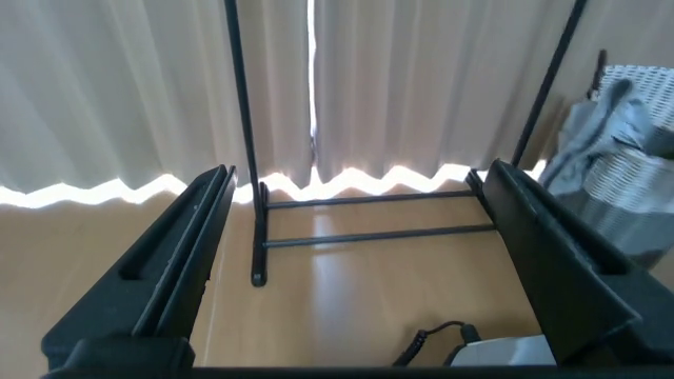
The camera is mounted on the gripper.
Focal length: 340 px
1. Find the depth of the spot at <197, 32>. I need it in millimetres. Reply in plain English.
Approximately 885 millimeters.
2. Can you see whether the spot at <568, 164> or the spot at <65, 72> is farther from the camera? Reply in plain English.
The spot at <65, 72> is deeper.
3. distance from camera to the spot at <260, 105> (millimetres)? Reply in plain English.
About 1033 millimeters from the camera.
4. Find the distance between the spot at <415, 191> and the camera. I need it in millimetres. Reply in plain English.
Somewhere near 1197 millimeters.
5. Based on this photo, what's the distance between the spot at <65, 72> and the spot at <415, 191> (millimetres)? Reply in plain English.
Roughly 1068 millimeters.
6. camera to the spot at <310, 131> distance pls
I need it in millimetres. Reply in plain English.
Depth: 1052 millimeters.
